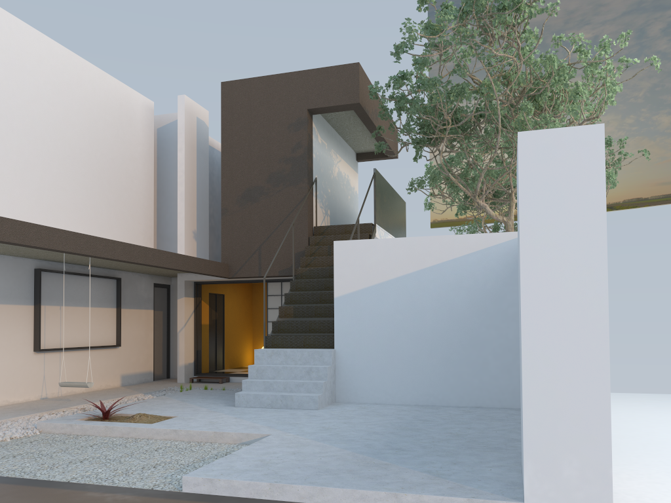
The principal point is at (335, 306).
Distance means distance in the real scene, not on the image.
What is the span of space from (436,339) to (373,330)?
0.86 m

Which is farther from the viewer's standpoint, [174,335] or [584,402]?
[174,335]

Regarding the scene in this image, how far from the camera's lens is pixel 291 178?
34.8 feet

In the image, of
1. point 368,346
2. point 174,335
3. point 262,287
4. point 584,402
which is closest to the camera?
point 584,402

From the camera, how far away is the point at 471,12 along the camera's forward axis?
7143mm

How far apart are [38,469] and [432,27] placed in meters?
6.29

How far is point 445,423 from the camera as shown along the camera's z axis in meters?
6.24

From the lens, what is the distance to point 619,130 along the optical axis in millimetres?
18931

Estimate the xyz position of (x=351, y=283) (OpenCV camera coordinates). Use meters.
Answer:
(0.22, -0.32, 8.00)

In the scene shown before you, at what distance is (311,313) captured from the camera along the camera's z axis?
8.88 metres

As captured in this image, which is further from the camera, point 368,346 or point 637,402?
point 637,402

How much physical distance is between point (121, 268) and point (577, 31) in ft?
57.7

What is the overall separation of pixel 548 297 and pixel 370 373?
4.60 m

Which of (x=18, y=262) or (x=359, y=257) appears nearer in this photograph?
(x=359, y=257)

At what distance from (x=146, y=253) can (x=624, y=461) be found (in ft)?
23.6

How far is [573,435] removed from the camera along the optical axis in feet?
11.1

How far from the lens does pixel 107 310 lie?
34.5 ft

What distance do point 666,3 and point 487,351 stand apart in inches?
666

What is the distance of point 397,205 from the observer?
497 inches

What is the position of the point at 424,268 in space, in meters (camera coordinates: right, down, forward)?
(1.18, -0.50, 7.71)

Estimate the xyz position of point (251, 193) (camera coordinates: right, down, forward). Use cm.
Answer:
(-156, -211, 1083)

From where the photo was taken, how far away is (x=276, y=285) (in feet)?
37.7

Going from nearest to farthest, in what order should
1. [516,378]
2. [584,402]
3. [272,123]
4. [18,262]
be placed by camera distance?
[584,402] < [516,378] < [18,262] < [272,123]
